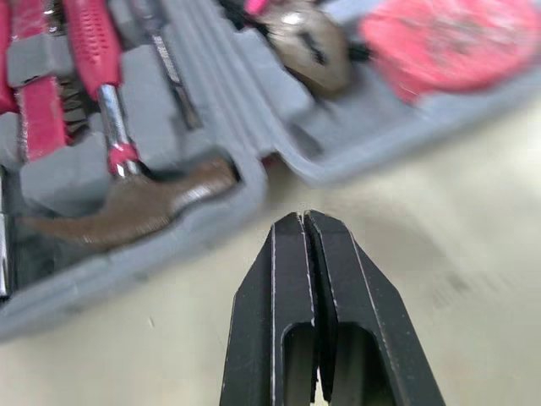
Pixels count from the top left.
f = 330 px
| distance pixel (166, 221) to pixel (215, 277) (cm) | 2.9 |
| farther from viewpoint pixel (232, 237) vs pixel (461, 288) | pixel (232, 237) |
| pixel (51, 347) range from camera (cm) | 12.4 |
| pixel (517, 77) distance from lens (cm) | 11.6 |
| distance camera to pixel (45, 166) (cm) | 13.3 |
